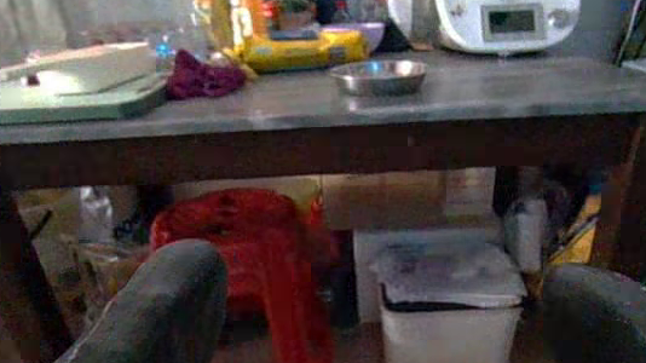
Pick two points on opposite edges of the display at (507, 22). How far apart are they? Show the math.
Actual size ≈ 8.6 cm
Edge pixels: (490, 22), (535, 22)
Size in pixels = 535 − 490 = 45 px
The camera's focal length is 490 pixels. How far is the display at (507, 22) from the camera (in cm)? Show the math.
Depth = focal length × actual size ÷ size in pixels = 490 × 8.6 ÷ 45 = 93.6 cm
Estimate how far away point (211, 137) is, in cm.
66.1
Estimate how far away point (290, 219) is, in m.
0.950
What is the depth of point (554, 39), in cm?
93.5
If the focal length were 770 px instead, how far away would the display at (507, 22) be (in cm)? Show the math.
Depth = focal length × actual size ÷ size in pixels = 770 × 8.6 ÷ 45 = 147.2 cm
